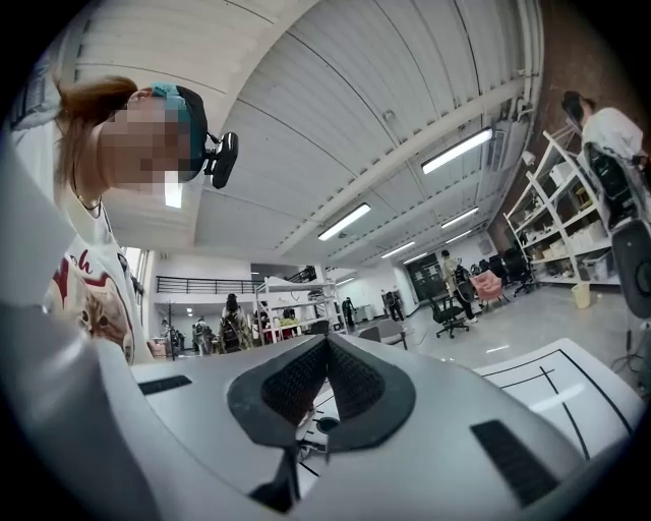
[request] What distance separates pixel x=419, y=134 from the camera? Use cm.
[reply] 156.7
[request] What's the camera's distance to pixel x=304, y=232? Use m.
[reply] 3.165
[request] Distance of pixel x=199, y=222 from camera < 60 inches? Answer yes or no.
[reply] no
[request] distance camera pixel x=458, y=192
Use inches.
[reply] 121.4
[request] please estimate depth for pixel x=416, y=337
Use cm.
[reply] 302.1
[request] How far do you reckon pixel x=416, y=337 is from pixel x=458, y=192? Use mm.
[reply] 3762
